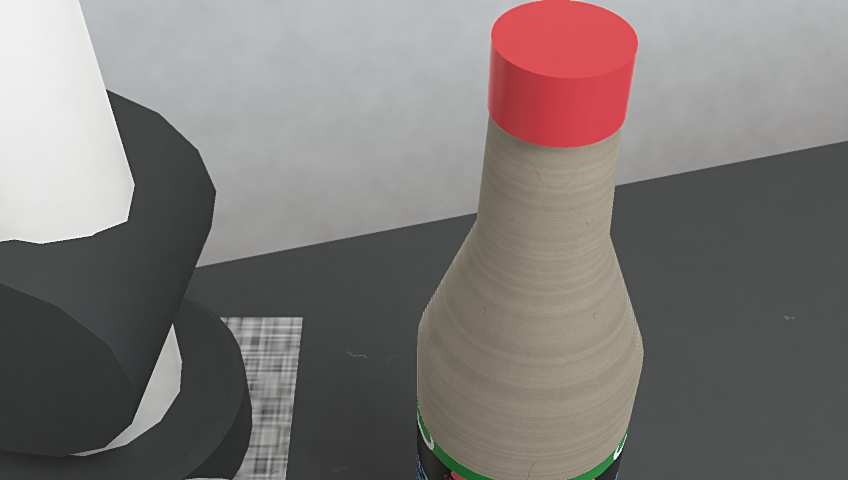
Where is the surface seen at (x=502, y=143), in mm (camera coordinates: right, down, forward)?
(17, -21, 218)

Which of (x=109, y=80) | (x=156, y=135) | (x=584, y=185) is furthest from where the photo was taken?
(x=109, y=80)

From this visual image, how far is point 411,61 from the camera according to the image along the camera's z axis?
83.6cm

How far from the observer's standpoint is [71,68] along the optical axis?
284 millimetres

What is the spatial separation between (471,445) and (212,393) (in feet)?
0.512

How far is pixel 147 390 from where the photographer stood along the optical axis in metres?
0.365

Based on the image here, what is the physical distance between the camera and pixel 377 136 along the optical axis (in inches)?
34.52

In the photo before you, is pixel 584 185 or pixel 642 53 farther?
pixel 642 53

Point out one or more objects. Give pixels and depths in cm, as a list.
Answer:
- bottle [538, 267]: 23.3 cm

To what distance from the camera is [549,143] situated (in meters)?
0.210

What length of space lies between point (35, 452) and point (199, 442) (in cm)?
5.7

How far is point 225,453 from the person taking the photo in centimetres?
38.4

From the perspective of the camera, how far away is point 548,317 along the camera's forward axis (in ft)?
0.784

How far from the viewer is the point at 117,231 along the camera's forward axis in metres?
0.320

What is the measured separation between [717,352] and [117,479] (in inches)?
10.10

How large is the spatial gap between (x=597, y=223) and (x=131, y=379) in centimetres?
15.8

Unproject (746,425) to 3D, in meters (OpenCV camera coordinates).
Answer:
(0.133, 0.077, 0.423)

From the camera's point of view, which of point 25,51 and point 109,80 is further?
point 109,80
